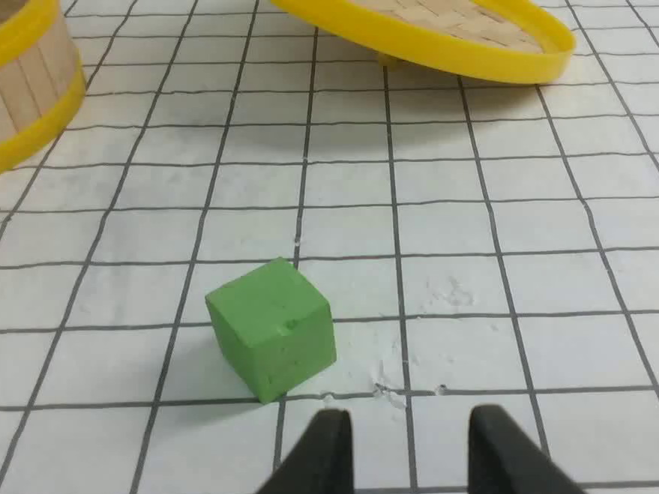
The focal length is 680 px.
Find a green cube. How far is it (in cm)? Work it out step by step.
Position in the image: (271, 317)
Opposite edges: (242, 275), (307, 378)
Apparent size = sqrt((307 - 242)**2 + (378 - 275)**2) = 122 px
Physical size ~ 4.6 cm
Distance from the camera = focal length * physical size / apparent size = 680 * 4.6 / 122 = 25.6 cm
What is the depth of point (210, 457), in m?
0.241
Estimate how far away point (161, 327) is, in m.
0.287
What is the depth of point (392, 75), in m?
0.444
